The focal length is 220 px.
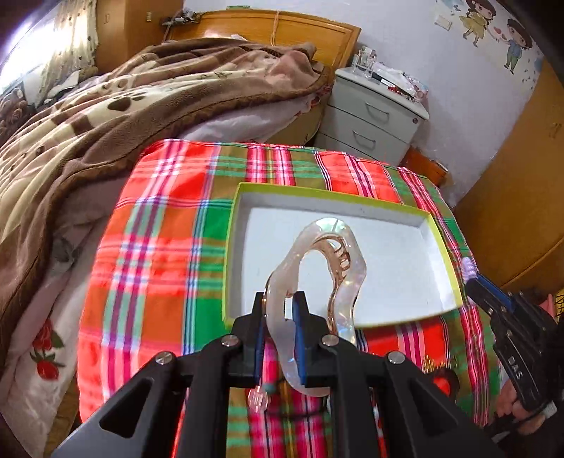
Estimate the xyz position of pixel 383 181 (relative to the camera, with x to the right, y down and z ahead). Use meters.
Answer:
(0.178, -0.104, 0.328)

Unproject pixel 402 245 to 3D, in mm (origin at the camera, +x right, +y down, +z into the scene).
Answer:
(171, 4, 265)

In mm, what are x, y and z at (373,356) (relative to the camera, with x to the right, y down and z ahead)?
(36, 44, 70)

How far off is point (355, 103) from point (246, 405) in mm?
938

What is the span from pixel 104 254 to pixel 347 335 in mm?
246

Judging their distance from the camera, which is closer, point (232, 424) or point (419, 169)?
point (232, 424)

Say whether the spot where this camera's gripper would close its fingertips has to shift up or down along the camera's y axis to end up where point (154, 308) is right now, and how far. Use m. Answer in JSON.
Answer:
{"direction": "down", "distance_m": 0.026}

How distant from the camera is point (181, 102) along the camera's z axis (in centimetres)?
36.5

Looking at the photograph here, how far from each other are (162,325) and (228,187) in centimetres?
18.0

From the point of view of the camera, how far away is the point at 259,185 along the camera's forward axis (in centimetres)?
23.4

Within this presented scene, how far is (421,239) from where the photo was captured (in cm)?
28.0

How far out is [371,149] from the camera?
2.641ft

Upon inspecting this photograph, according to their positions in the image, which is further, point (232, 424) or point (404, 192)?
point (404, 192)

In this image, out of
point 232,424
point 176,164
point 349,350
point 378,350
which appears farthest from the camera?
point 176,164

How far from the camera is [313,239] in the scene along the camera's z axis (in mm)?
111

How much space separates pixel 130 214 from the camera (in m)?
0.214

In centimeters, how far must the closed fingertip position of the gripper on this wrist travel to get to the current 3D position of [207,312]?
8.5

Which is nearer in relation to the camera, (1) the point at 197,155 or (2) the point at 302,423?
(2) the point at 302,423

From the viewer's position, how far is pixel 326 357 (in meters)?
0.072

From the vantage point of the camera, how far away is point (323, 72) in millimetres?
663

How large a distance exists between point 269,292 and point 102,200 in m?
0.372

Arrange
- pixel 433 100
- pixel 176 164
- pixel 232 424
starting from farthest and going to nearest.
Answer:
pixel 433 100 > pixel 176 164 > pixel 232 424

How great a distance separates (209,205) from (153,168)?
0.119 m

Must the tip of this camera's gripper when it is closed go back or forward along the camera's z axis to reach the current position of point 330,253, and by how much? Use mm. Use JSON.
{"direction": "back", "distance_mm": 22}

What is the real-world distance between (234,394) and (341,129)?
945 mm

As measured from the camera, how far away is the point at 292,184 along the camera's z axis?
0.279 meters

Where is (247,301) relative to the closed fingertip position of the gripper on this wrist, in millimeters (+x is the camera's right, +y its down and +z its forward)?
(-29, 19, 62)
